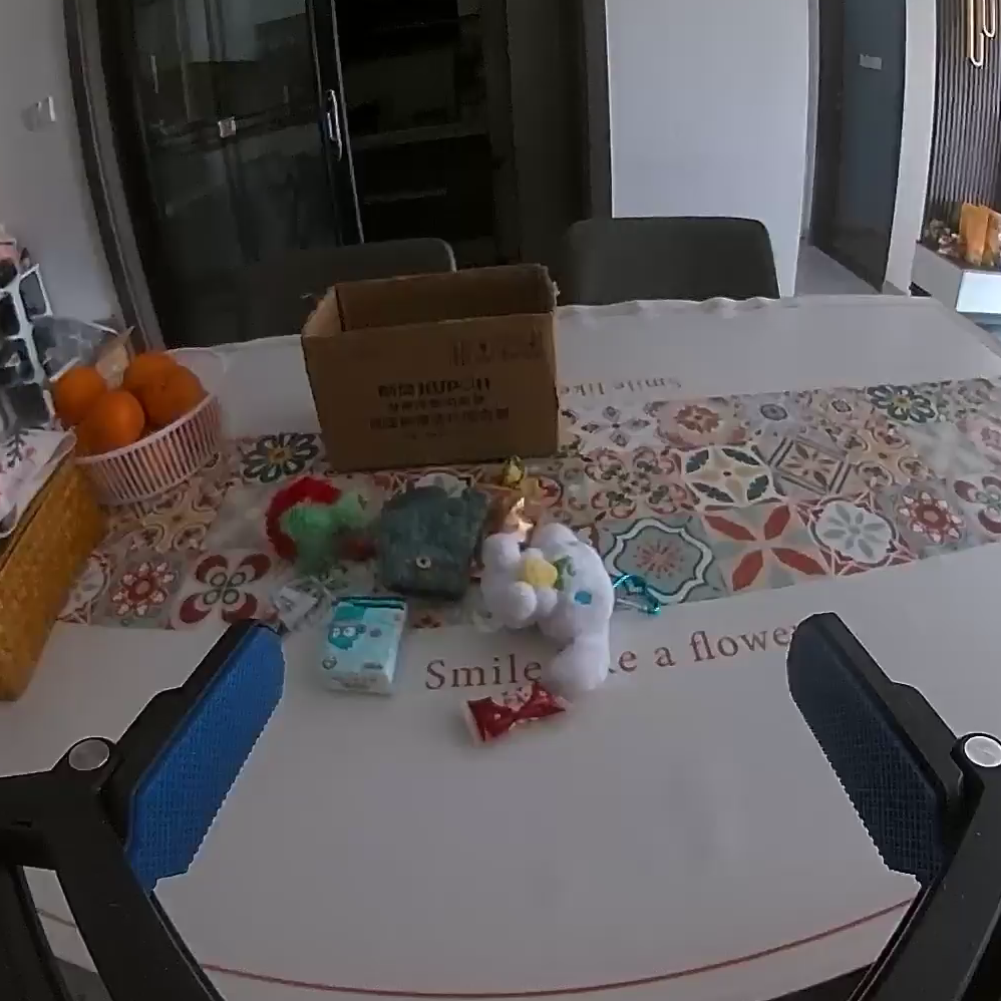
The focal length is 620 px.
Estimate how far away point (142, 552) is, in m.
0.518
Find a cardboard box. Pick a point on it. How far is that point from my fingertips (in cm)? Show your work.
Where the fingertips would meet: pixel (539, 613), depth ≈ 12.9 cm
Cardboard box: pixel (426, 370), depth ≈ 54.4 cm
Ahead = object depth − fingertip depth = 54.4 − 12.9 = 41.5 cm
Right of the fingertips ≈ -9.7 cm
Down from the fingertips ≈ -10.1 cm
Distance = √(ahead² + right² + down²) = √(41.5² + (-9.7)² + (-10.1)²) = 43.8 cm
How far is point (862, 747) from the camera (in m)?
0.077
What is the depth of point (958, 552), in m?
0.452
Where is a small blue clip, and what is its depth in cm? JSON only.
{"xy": [633, 587], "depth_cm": 46.2}
